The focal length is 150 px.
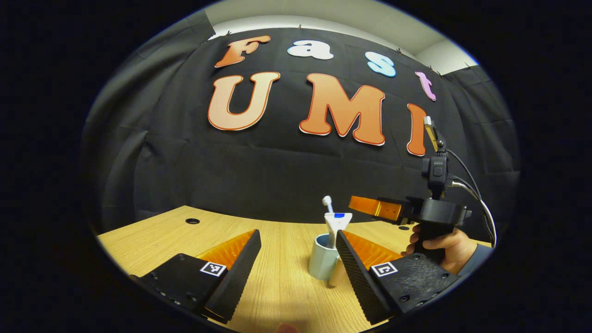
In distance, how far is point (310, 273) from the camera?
266mm

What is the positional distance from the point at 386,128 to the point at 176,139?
1037mm

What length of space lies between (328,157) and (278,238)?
15.51 inches

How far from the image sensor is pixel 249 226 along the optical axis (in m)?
0.515

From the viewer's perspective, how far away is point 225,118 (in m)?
0.558

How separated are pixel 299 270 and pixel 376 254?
0.977ft

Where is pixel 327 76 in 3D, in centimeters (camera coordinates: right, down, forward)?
(14.9, -50.3, 56.5)

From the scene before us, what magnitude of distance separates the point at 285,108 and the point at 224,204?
536mm

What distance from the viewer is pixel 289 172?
0.578m

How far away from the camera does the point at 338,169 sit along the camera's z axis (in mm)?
582

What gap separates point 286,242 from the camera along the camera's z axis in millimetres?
433

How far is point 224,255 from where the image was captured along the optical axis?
0.265 ft

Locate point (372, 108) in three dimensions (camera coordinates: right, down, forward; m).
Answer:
(0.355, -0.320, 0.571)

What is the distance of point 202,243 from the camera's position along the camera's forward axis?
1.053ft

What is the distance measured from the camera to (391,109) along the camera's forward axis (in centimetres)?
57.4

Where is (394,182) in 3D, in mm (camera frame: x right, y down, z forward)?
(452, 71, 575)

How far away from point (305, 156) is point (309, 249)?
0.385 m

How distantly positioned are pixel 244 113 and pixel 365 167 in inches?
22.75
